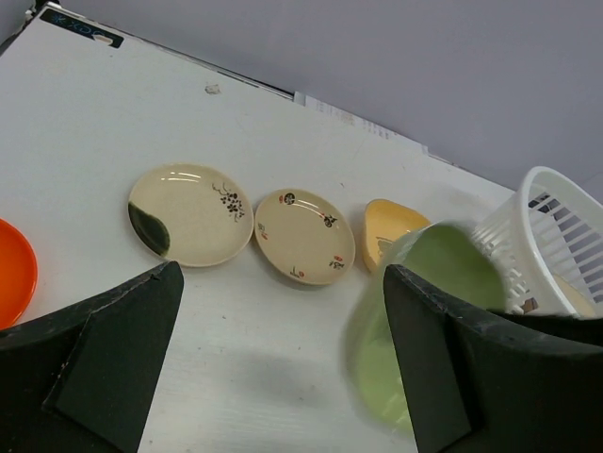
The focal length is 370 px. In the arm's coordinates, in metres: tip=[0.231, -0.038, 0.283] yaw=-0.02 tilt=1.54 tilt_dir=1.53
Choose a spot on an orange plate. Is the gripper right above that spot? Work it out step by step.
Orange plate: pixel (17, 259)
Going straight down, the gripper lands at: (167, 406)
Offset right in the picture: about -0.166 m
Offset up in the picture: about 0.112 m
Picture right, in the arm's axes = (cos(yaw), sin(yaw)) = (cos(-0.02), sin(-0.02)) = (1.000, -0.020)
Picture up, in the arm's axes = (-sin(yaw), cos(yaw)) = (0.020, 1.000)
Move = offset right * picture right + offset up * picture up = -0.166 * (1.000, -0.020) + 0.112 * (0.020, 1.000) = (-0.164, 0.115) m
Target = tip + move = (0.231, -0.038) + (-0.164, 0.115) = (0.067, 0.077) m
Length of the move = sqrt((-0.164)^2 + 0.115^2) = 0.200 m
Lined up (within 0.02 m)? 0.200 >= 0.02, so no
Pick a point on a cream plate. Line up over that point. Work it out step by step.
Cream plate: pixel (191, 214)
Going straight down, the gripper lands at: (167, 406)
Offset right in the picture: about -0.017 m, after correcting for the viewing angle (in raw pixels, the point is right of the landing spot)
Offset up in the picture: about 0.219 m
Picture right, in the arm's axes = (cos(yaw), sin(yaw)) = (cos(-0.02), sin(-0.02)) = (1.000, -0.020)
Picture up, in the arm's axes = (-sin(yaw), cos(yaw)) = (0.020, 1.000)
Move = offset right * picture right + offset up * picture up = -0.017 * (1.000, -0.020) + 0.219 * (0.020, 1.000) = (-0.013, 0.219) m
Target = tip + move = (0.231, -0.038) + (-0.013, 0.219) = (0.218, 0.181) m
Length of the move = sqrt((-0.013)^2 + 0.219^2) = 0.219 m
Lined up to begin with (within 0.02 m)? 0.219 >= 0.02, so no
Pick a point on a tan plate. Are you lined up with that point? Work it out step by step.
Tan plate: pixel (304, 236)
Going straight down, the gripper lands at: (167, 406)
Offset right in the picture: about 0.138 m
Offset up in the picture: about 0.231 m
Picture right, in the arm's axes = (cos(yaw), sin(yaw)) = (cos(-0.02), sin(-0.02)) = (1.000, -0.020)
Picture up, in the arm's axes = (-sin(yaw), cos(yaw)) = (0.020, 1.000)
Move = offset right * picture right + offset up * picture up = 0.138 * (1.000, -0.020) + 0.231 * (0.020, 1.000) = (0.143, 0.228) m
Target = tip + move = (0.231, -0.038) + (0.143, 0.228) = (0.374, 0.190) m
Length of the move = sqrt(0.143^2 + 0.228^2) = 0.269 m
Lined up (within 0.02 m)? 0.269 >= 0.02, so no
